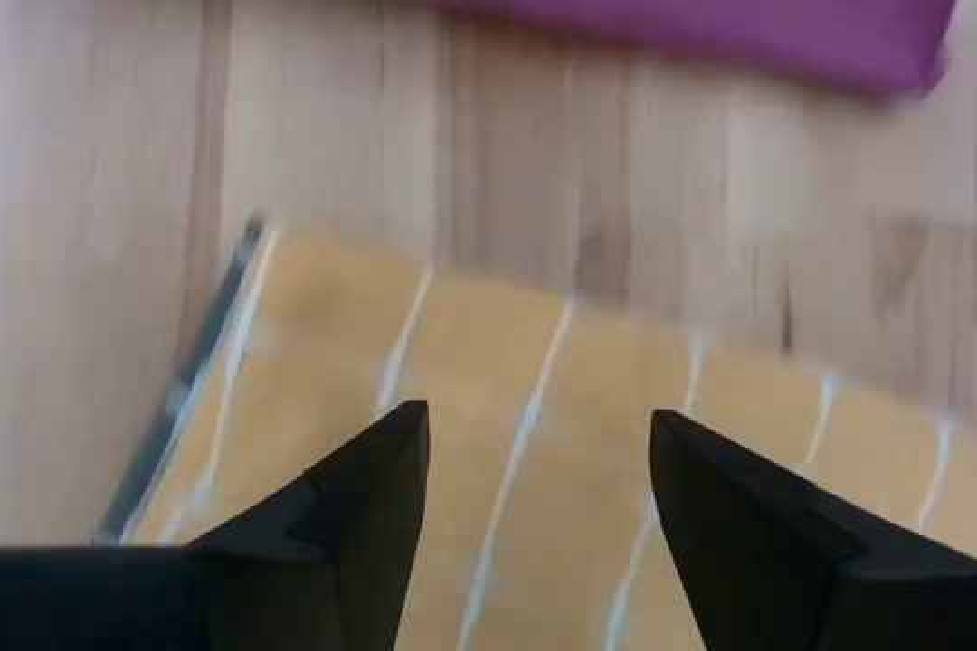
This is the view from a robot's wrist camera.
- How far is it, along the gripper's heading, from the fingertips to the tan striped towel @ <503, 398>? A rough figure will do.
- 4cm
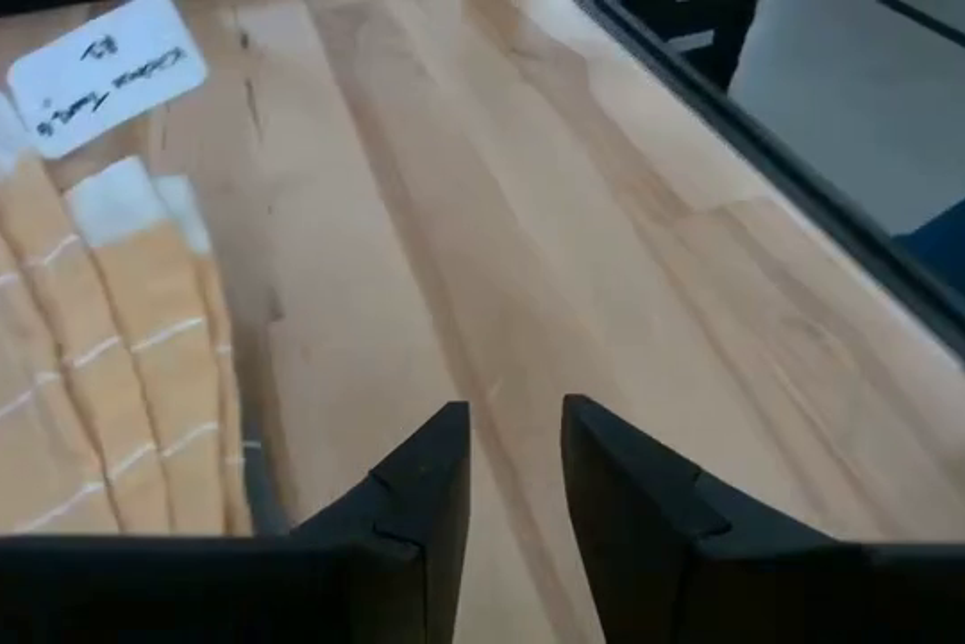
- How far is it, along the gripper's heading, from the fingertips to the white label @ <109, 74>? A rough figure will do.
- 7cm
